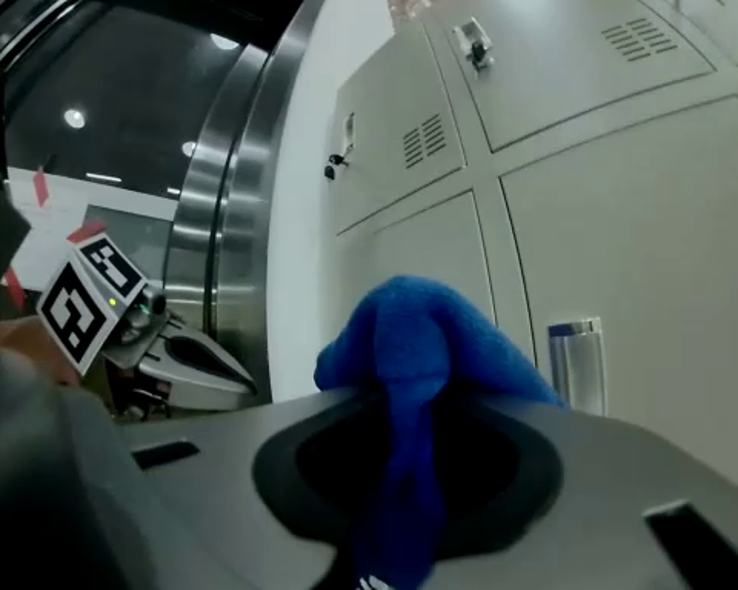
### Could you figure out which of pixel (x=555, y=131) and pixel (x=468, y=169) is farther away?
Pixel (x=468, y=169)

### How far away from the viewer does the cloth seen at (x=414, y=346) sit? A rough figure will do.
9 cm

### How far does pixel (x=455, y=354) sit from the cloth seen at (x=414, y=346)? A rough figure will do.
2 cm

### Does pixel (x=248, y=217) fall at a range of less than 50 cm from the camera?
Yep

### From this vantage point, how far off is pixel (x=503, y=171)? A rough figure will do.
18 cm

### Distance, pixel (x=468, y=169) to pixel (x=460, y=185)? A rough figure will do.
2 cm

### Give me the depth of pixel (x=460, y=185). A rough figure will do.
22 cm

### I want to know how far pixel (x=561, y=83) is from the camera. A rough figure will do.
12 cm

